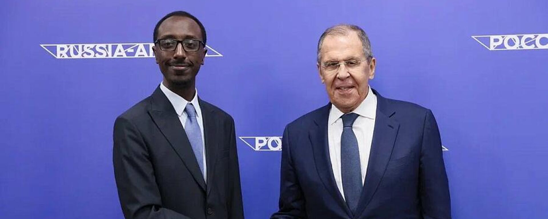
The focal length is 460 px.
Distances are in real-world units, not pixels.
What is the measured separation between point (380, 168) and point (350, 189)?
118 mm

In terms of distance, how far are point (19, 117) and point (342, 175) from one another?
5.31 ft

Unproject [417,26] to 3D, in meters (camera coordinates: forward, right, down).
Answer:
(2.02, 0.63, -0.37)

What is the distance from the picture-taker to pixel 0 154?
2.23 metres

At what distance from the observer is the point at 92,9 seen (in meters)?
2.19

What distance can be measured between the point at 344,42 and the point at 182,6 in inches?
36.6

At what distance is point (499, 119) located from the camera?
6.54 ft

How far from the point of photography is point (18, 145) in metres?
2.22

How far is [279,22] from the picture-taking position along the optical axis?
209 centimetres

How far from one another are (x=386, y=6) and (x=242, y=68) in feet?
2.29

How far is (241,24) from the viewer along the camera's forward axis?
211cm

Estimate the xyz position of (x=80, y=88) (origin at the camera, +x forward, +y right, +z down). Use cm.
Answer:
(220, -92, -10)

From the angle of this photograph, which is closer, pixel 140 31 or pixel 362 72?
pixel 362 72

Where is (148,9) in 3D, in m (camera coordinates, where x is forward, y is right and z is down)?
(2.16, -0.59, -0.47)

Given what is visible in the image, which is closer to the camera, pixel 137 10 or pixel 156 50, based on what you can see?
pixel 156 50

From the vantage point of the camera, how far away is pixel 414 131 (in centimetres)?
152

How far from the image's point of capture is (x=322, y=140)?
1602mm

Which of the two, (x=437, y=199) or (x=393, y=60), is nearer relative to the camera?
(x=437, y=199)

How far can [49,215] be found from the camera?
7.28 ft

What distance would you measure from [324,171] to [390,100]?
357mm

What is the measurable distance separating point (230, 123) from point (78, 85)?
90cm
